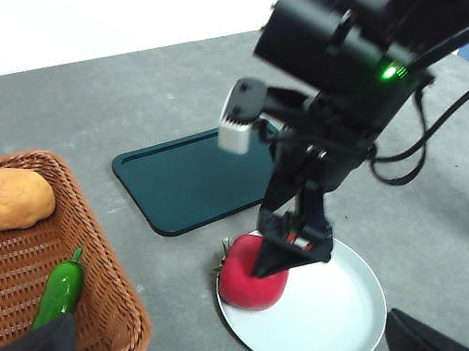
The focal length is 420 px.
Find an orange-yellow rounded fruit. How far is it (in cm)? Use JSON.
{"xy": [13, 198], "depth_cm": 43.4}
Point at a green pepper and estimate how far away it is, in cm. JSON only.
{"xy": [60, 299], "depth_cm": 39.2}
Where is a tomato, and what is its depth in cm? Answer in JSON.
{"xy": [247, 291], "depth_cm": 41.4}
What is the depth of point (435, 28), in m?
0.266
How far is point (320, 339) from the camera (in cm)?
43.7
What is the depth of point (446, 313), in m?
0.487
